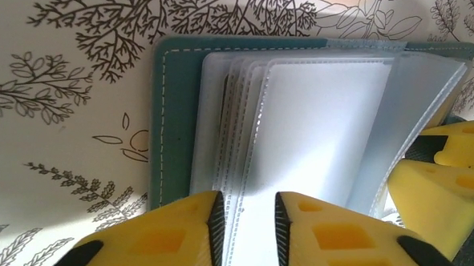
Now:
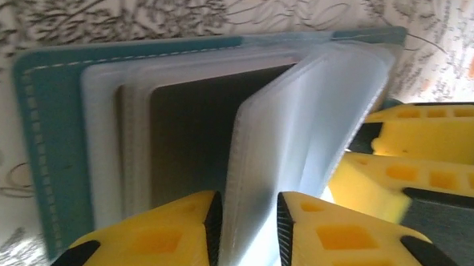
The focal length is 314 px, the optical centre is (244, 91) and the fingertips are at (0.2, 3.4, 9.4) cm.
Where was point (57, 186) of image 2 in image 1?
[167, 155]
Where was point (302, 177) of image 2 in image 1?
[359, 180]
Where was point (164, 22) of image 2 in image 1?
[266, 20]
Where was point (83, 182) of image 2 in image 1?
[185, 154]
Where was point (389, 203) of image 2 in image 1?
[461, 210]
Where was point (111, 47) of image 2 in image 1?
[227, 39]
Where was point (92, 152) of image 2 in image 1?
[197, 129]
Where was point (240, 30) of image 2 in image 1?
[324, 33]
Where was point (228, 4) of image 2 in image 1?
[318, 9]
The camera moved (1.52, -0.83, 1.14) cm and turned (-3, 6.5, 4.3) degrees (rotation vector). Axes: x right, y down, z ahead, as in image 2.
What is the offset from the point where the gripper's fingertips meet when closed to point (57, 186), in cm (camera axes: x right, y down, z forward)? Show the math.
Match in image 1: (167, 155)
Lens distortion: small
Without the rotation = (167, 155) rotated by (3, -6.5, -4.3) degrees = (134, 147)
Parallax in x = 134 - 57 = 77 px
Pixels from centre = 134 - 244 = -110 px
Depth = (focal length * move right - pixels from centre * move ahead) / parallax = (314 * 1.52 - (-110) * 1.14) / 77 = (477.28 - (-125.4)) / 77 = 602.68 / 77 = 7.8 cm
Right of the camera = (x - centre x) * depth / focal length = (57 - 244) * 7.8 / 314 = -4.6 cm
Down from the camera = (y - centre y) * depth / focal length = (186 - 91) * 7.8 / 314 = 2.4 cm
Offset = (right, down, depth) - fingertips = (-4.6, 2.4, 7.8) - (0.2, 3.4, 9.4) = (-4.8, -1.0, -1.6) cm
Between the fingers? maybe
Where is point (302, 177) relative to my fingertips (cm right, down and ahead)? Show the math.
Match in image 1: (359, 180)
Lens distortion: small
Without the rotation = (359, 180) rotated by (3, -6.5, -4.3) degrees = (324, 153)
Parallax in y = 153 - 177 = -24 px
Pixels from centre = 153 - 91 = 62 px
Depth = (focal length * move down - pixels from centre * move ahead) / parallax = (314 * (-0.83) - 62 * 1.14) / (-24) = (-260.62 - 70.68) / (-24) = -331.3 / (-24) = 13.8 cm
Right of the camera = (x - centre x) * depth / focal length = (302 - 244) * 13.8 / 314 = 2.5 cm
Down from the camera = (y - centre y) * depth / focal length = (177 - 91) * 13.8 / 314 = 3.8 cm
Offset = (right, down, depth) - fingertips = (2.5, 3.8, 13.8) - (0.2, 3.4, 9.4) = (2.3, 0.4, 4.4) cm
Between the fingers? no
